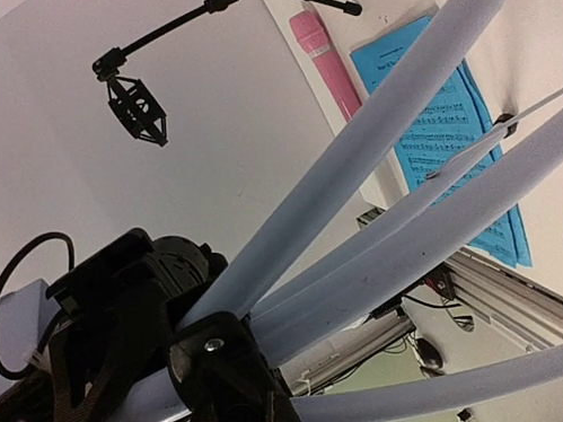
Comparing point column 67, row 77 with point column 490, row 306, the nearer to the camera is point column 490, row 306.
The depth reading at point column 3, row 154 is 62 cm.
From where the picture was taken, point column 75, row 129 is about 65 cm away.
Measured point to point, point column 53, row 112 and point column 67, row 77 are 7 cm apart.
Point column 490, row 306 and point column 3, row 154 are 89 cm apart.
